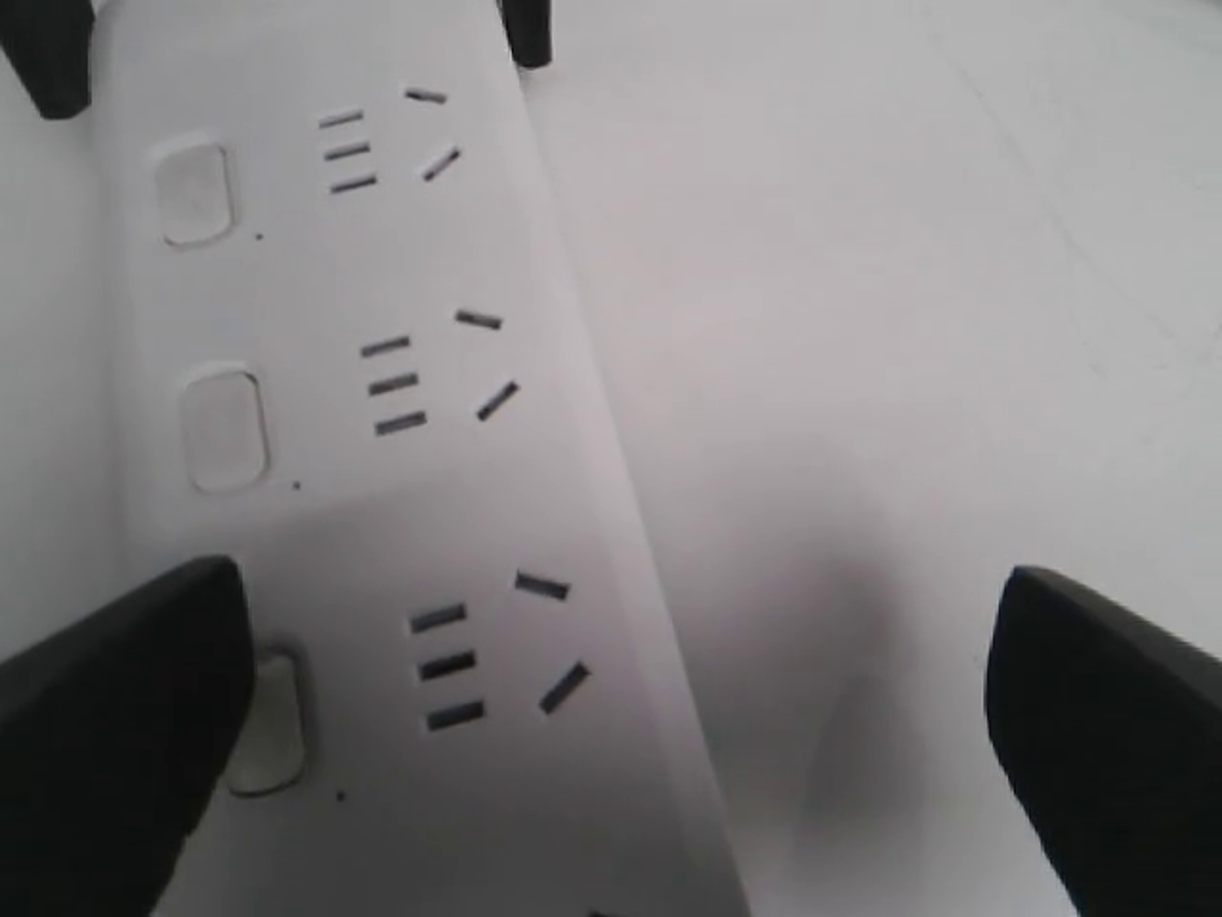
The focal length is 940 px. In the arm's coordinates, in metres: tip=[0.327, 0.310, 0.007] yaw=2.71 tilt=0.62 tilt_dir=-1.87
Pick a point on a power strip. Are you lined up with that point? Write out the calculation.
Power strip: pixel (260, 134)
Spot straight below the gripper: (621, 679)
Gap right in the image ≈ -0.056 m
Gap up in the image ≈ 0.079 m
Image right, in the arm's axes = (cos(yaw), sin(yaw)) = (cos(2.71), sin(2.71)) = (-0.908, 0.418)
Image up, in the arm's axes = (-sin(yaw), cos(yaw)) = (-0.418, -0.908)
Move = gap right × image right + gap up × image up = -0.056 × (-0.908, 0.418) + 0.079 × (-0.418, -0.908) = (0.018, -0.095) m
Target = tip + move = (0.327, 0.310) + (0.018, -0.095) = (0.345, 0.215) m
Length of the move = √(0.018² + (-0.095)²) = 0.097 m
Lined up (within 0.02 m)? 0.097 ≥ 0.02, so no
